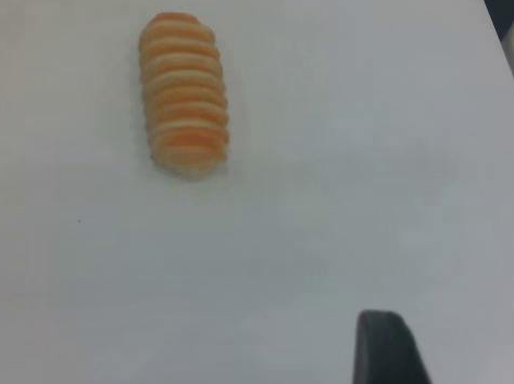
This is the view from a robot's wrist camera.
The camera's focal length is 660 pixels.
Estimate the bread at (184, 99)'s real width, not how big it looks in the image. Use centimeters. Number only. 6.3
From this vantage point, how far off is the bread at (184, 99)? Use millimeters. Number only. 491
